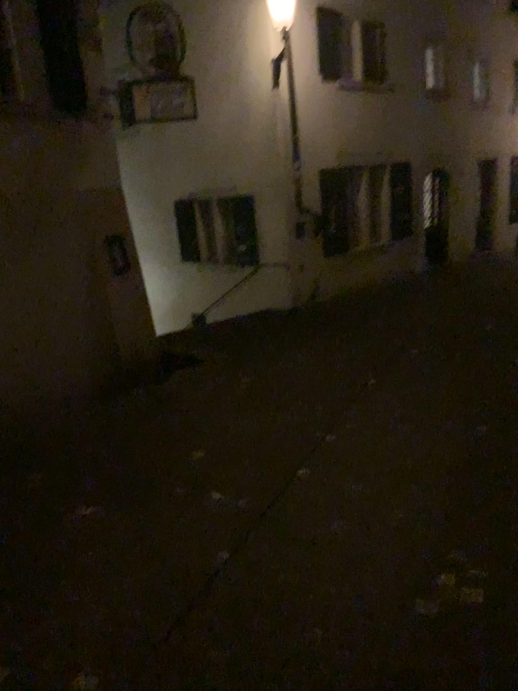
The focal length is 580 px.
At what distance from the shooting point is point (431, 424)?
4707mm

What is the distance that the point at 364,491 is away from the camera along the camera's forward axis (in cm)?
358

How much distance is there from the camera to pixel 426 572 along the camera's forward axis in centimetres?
264

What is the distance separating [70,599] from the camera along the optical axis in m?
2.57

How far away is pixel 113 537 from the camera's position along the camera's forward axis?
10.3 feet

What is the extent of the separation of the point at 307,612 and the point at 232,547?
69cm

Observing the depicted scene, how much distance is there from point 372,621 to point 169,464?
214 cm

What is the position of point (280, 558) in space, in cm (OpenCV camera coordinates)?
(11, 110, 286)

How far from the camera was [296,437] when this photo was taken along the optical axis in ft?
15.3

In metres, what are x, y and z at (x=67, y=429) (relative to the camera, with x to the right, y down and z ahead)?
(-1.61, 0.77, 4.88)

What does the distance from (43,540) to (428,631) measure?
6.64 ft

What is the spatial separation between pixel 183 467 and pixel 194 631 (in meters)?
1.79

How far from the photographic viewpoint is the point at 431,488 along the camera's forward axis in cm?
353

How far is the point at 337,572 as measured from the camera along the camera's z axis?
2689mm

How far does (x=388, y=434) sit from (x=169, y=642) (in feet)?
8.92

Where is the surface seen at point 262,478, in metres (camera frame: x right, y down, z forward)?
(0.03, 0.95, 3.91)

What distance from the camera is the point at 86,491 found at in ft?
12.2
